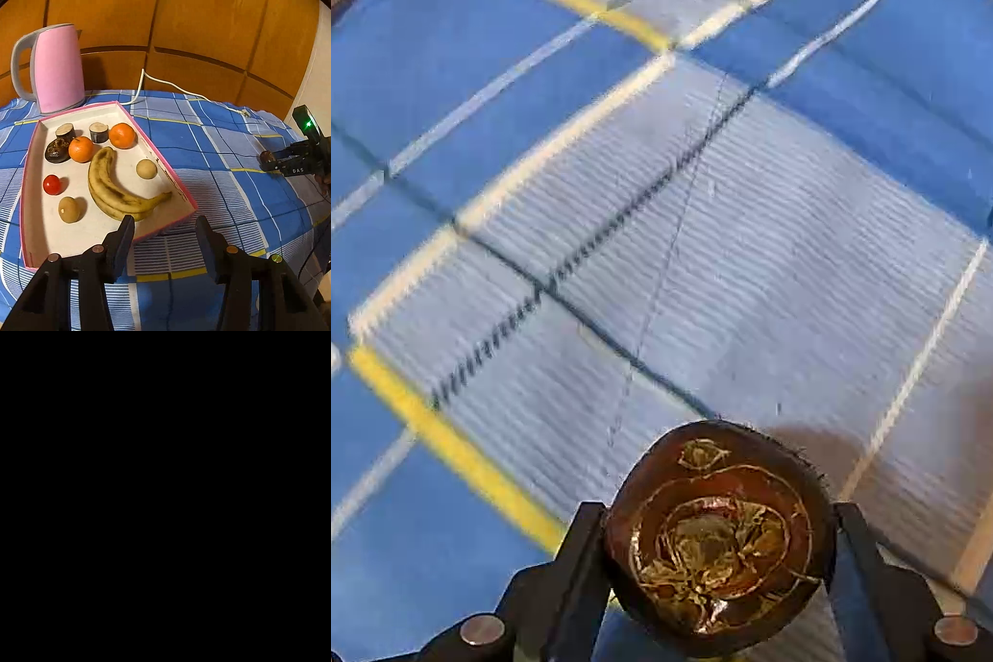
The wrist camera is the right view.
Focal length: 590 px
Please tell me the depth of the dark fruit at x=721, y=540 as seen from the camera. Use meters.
around 0.102 meters
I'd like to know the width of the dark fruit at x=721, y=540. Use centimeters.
around 4.1 centimeters
